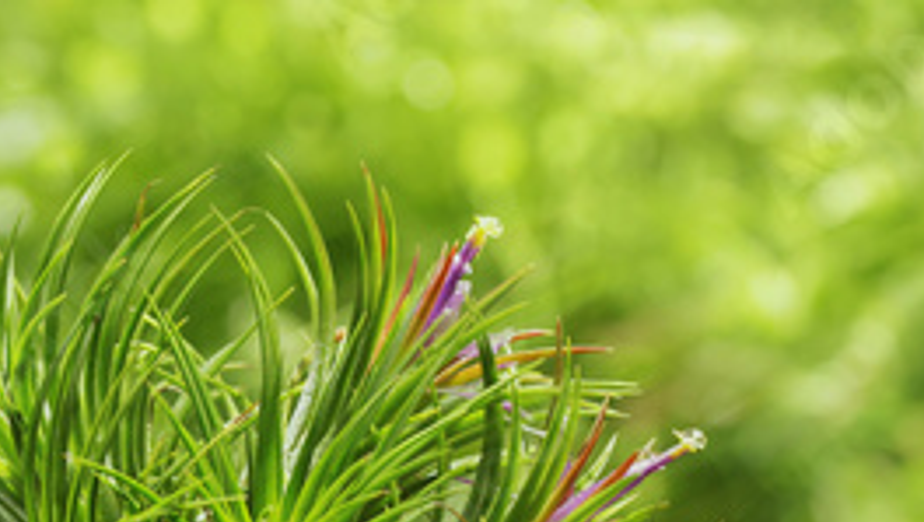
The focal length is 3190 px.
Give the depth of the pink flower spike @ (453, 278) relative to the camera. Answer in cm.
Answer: Depth: 55.5 cm.
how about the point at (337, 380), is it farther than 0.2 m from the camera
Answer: Yes
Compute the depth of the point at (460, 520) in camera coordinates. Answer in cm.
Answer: Roughly 53.7 cm.
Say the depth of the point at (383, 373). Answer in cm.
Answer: Estimated at 54.3 cm.
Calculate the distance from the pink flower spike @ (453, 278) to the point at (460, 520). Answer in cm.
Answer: 4.6 cm or so.
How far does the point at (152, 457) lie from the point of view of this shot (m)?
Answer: Somewhere near 0.540 m.
